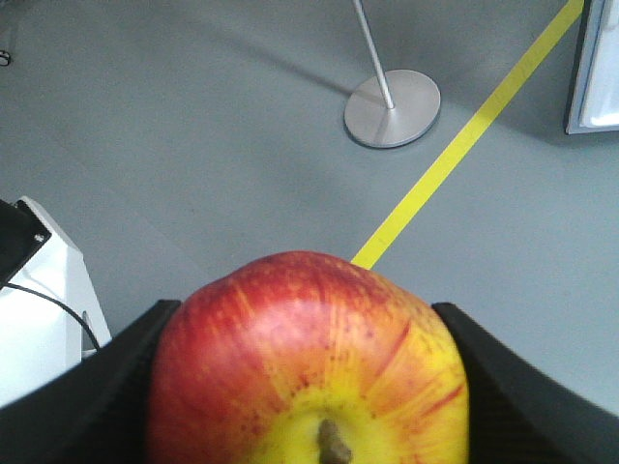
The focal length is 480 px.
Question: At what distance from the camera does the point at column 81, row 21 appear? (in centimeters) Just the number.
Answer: 236

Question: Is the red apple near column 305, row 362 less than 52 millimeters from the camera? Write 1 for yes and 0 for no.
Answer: 0

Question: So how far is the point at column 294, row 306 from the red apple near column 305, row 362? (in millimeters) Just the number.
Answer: 11

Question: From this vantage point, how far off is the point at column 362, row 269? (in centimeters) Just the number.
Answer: 11

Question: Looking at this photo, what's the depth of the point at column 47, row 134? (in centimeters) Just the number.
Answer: 197

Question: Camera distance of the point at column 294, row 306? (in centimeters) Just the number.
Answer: 9

